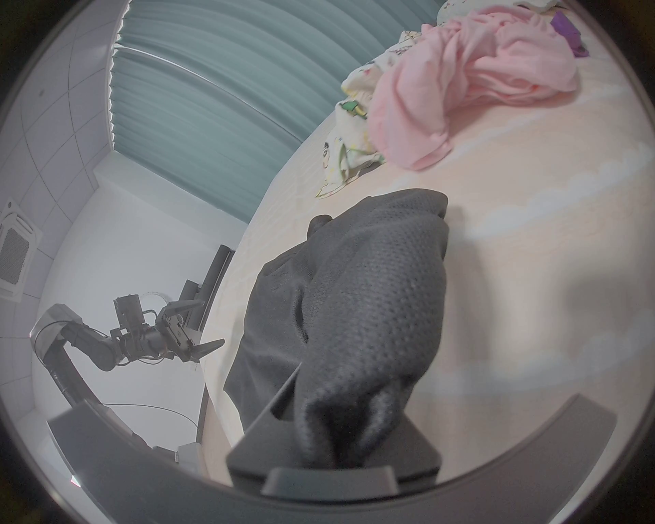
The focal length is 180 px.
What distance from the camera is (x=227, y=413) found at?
212 millimetres

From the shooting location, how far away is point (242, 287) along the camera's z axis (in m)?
0.46

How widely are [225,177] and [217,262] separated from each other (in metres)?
1.10

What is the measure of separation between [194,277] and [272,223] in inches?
87.41

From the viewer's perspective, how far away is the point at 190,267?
1990 millimetres

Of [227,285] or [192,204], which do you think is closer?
[227,285]

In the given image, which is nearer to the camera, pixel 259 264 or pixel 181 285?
pixel 259 264

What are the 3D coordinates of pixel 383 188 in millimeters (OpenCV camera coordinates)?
(56, -73, 163)

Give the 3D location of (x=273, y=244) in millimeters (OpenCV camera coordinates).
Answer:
(-121, -40, 387)

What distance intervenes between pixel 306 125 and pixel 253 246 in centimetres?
130.3

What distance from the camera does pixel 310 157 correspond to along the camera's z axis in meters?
0.55

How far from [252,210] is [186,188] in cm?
106.5

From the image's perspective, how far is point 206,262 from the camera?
6.979 feet

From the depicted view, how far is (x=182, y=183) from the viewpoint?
192.0 centimetres

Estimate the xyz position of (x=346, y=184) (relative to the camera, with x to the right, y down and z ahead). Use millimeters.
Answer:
(27, -106, 228)

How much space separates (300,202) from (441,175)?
29.2 centimetres

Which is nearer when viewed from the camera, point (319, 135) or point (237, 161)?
point (319, 135)

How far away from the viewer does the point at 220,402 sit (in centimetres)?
25.6

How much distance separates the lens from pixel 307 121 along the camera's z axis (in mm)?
1225

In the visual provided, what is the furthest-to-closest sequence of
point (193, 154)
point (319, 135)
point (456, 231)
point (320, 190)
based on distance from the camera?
point (193, 154) → point (319, 135) → point (320, 190) → point (456, 231)

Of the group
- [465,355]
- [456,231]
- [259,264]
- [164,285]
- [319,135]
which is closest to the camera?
[465,355]

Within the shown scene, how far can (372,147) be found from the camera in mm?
175

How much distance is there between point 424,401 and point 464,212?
0.11 m
